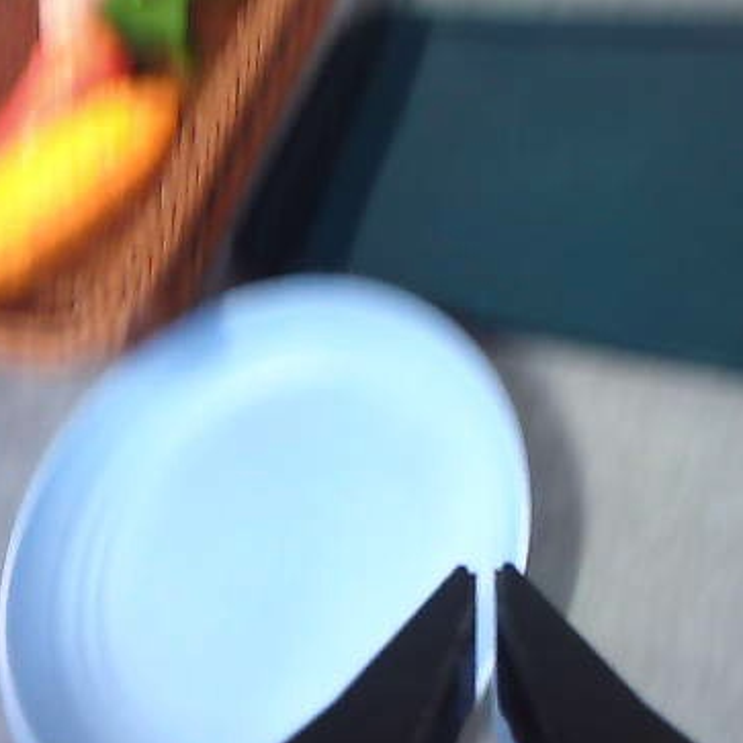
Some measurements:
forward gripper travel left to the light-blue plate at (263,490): 20.6 cm
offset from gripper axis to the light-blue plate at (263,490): Left: 8.3 cm, then down: 9.7 cm
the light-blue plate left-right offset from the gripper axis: Left: 8.3 cm
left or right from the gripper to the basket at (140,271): Left
